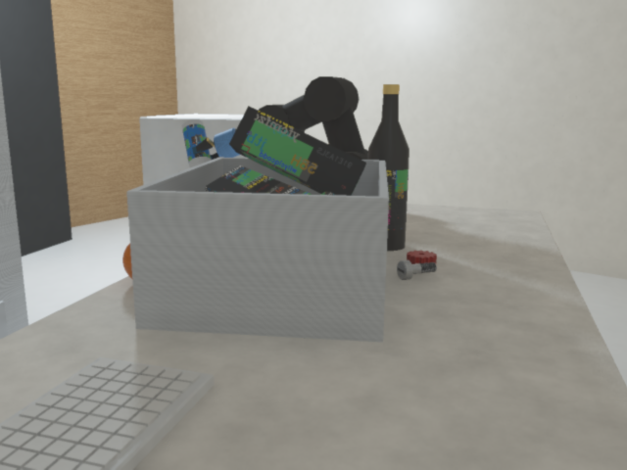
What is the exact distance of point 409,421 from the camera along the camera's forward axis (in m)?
0.510

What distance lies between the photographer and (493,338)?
2.262 ft

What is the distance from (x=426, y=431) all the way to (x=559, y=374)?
191 mm

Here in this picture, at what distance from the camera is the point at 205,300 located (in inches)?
27.07

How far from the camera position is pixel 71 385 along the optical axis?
53.5 cm

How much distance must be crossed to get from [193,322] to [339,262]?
0.193 metres

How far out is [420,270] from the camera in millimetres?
908

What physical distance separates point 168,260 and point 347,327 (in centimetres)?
22.5

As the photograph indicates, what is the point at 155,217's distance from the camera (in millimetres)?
671

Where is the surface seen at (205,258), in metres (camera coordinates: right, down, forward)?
(-0.127, 0.028, 0.676)

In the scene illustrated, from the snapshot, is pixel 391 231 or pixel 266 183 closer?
pixel 266 183

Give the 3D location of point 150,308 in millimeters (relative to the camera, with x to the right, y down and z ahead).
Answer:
(-197, 89, 698)

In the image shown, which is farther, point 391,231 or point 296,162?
point 391,231

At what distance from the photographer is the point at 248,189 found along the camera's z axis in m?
0.779

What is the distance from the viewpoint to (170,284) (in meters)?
0.688

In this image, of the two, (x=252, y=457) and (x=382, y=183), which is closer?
(x=252, y=457)

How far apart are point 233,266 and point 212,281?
0.033 metres
